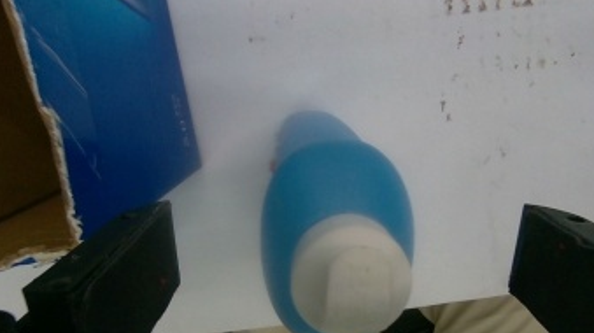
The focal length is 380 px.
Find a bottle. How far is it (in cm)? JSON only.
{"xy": [337, 212], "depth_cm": 10.9}
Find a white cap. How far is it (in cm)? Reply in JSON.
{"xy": [351, 281], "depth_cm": 9.1}
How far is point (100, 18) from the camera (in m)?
0.15
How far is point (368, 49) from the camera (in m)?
0.26
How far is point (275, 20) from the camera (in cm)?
25.6
